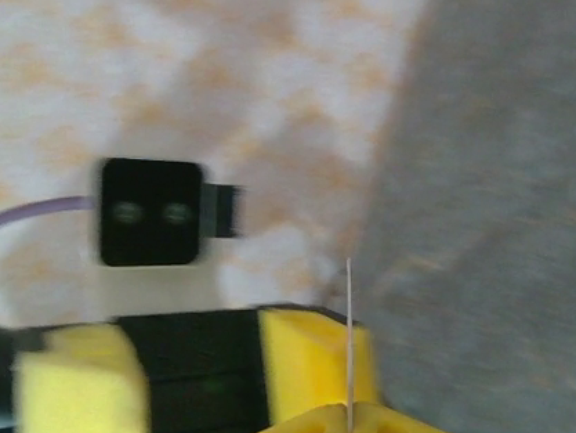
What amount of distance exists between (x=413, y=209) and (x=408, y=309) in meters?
0.10

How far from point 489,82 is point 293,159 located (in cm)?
30.4

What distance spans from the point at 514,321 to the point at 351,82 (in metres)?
0.44

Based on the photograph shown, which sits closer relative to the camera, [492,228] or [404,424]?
[404,424]

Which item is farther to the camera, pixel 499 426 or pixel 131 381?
pixel 499 426

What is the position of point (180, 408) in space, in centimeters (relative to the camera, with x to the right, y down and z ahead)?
(-3.8, 6.9, 19.7)

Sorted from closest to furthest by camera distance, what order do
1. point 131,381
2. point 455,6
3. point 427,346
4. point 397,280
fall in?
1. point 131,381
2. point 427,346
3. point 397,280
4. point 455,6

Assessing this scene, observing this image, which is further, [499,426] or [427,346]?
[427,346]

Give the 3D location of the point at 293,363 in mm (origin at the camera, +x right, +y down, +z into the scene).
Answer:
(2, 47, 173)

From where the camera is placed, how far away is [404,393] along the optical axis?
1.440 feet

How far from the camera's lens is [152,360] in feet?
0.65

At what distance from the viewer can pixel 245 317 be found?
0.696 feet

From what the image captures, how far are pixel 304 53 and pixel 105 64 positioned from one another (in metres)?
0.23

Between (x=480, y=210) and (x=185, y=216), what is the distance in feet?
0.89

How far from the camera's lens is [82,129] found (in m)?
0.65

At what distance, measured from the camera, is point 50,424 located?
0.432 feet

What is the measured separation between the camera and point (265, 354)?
0.20m

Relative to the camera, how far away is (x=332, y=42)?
2.256 ft

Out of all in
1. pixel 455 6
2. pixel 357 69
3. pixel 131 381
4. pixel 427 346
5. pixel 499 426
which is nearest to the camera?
pixel 131 381

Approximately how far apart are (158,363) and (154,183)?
0.07m

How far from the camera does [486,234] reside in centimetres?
39.2

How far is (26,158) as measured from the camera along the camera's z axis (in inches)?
25.30

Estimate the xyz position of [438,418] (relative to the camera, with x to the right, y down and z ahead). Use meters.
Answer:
(0.111, 0.149, 0.384)
